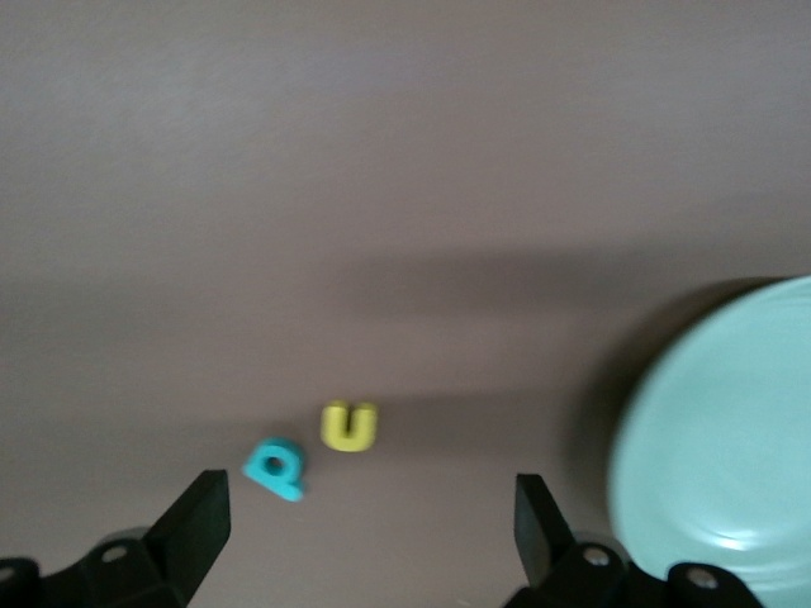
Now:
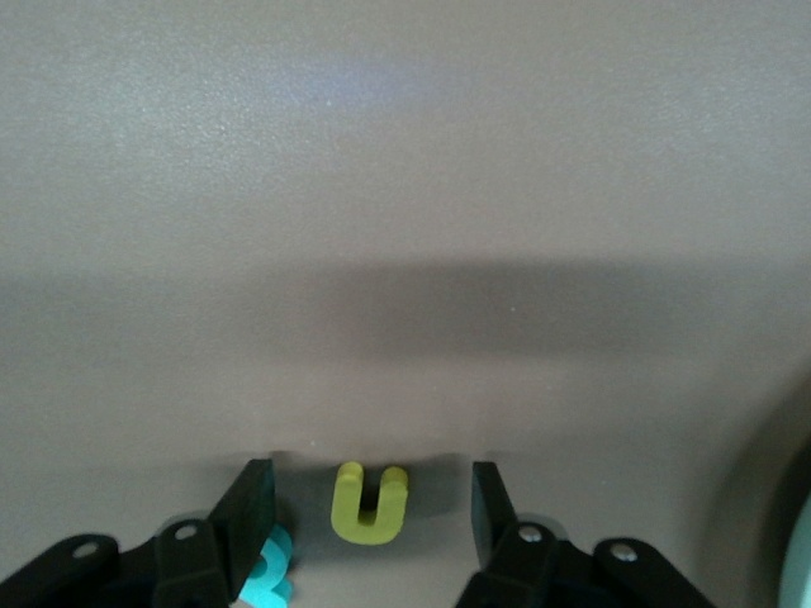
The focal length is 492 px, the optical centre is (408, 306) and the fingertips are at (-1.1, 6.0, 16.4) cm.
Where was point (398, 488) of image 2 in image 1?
[370, 414]
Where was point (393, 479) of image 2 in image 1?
[367, 408]
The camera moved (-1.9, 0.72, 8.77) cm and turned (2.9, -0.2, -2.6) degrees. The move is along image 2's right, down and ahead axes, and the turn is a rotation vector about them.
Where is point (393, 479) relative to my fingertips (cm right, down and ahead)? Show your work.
Match in image 1: (367, 408)
Lens distortion: small
Corrected for the turn = (367, 408) rotated by (-2.9, 0.2, 2.6) degrees = (363, 432)
Shift in y = 432 − 479 = -47 px
Pixels from centre = 432 − 306 = 126 px
Depth = (focal length × move down − pixels from centre × move ahead) / shift = (492 × 0.72 − 126 × 8.77) / (-47) = (354.24 − 1105.02) / (-47) = -750.78 / (-47) = 16.0 cm
Right of the camera = (x − centre x) × depth / focal length = (393 − 408) × 16.0 / 492 = -0.5 cm
Down from the camera = (y − centre y) × depth / focal length = (479 − 306) × 16.0 / 492 = 5.6 cm
From the fingertips = (right, down, depth) − fingertips = (-0.5, 5.6, 16.0) − (-1.1, 6.0, 16.4) = (0.6, -0.4, -0.4) cm
Is that point where the fingertips would close? yes
